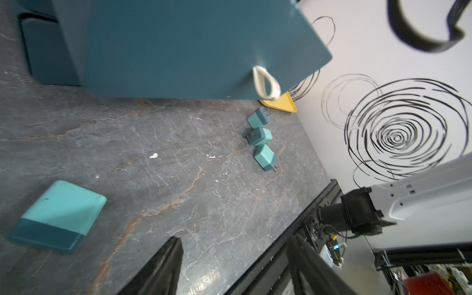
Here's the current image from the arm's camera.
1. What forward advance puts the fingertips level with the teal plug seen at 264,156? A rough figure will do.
26 cm
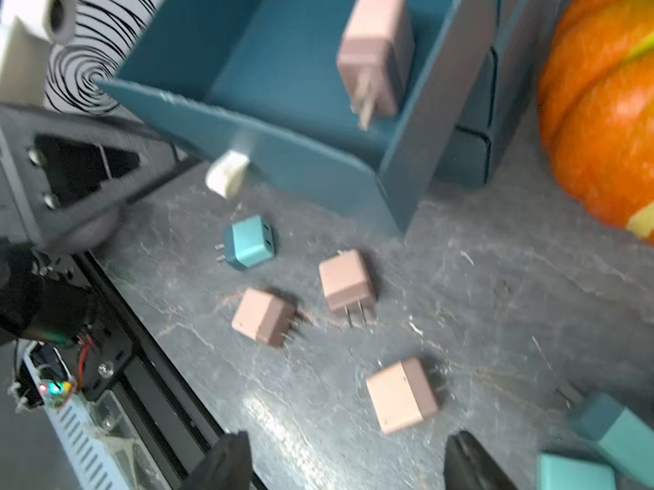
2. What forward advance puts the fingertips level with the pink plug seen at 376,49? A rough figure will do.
13 cm
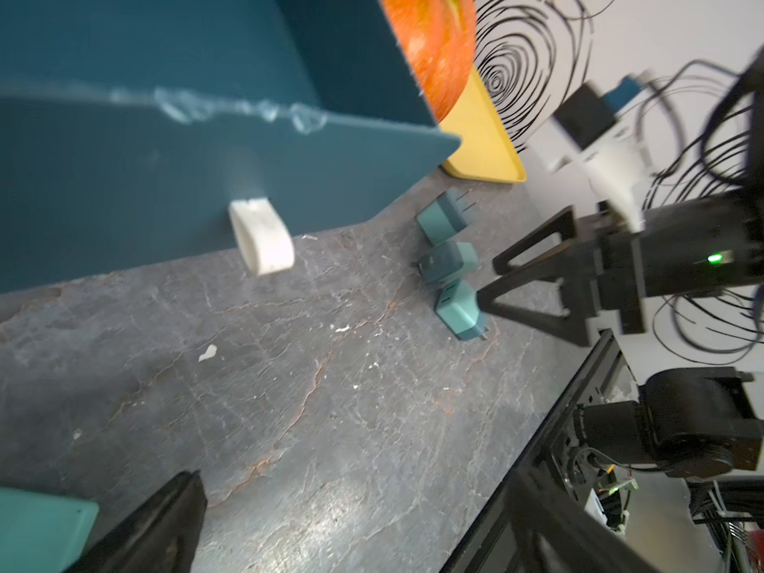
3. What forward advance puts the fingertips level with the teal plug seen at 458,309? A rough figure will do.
21 cm
